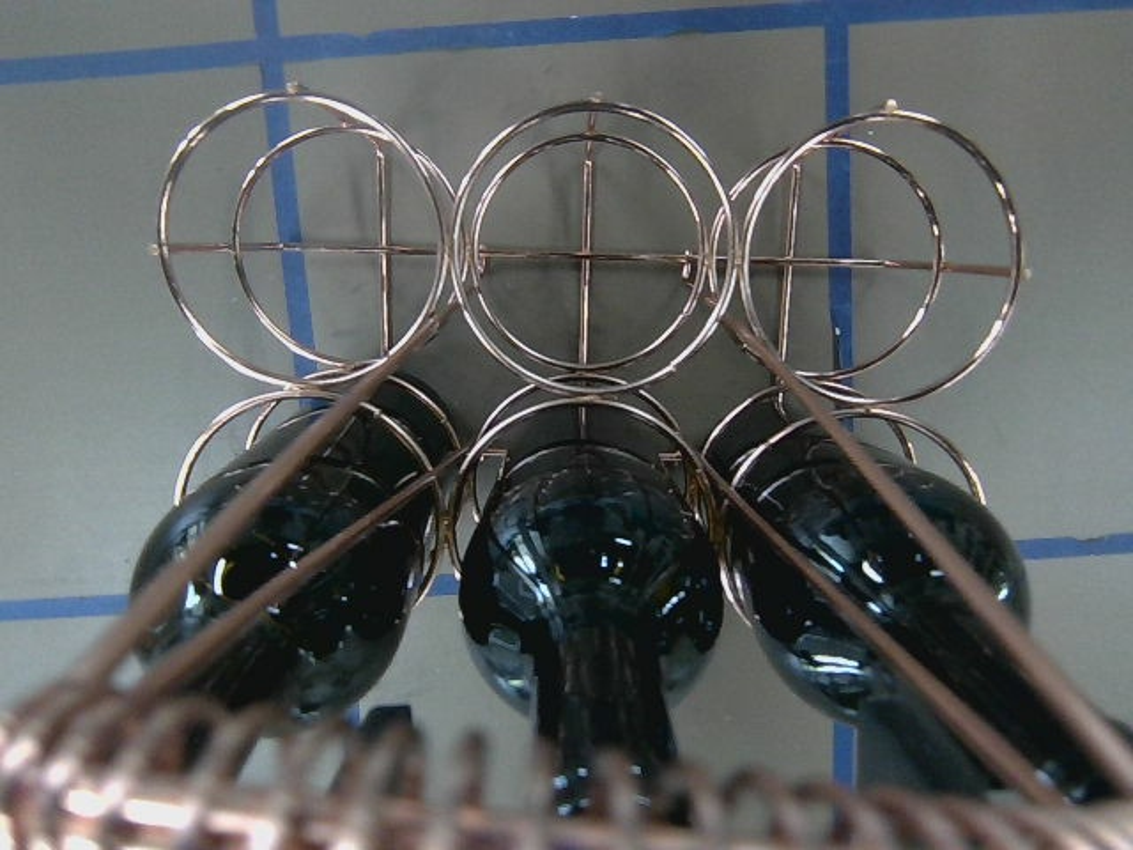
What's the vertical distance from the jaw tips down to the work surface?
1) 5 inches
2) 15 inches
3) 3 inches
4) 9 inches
4) 9 inches
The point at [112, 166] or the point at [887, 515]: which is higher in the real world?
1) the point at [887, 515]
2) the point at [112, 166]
1) the point at [887, 515]
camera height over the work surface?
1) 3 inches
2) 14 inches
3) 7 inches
2) 14 inches
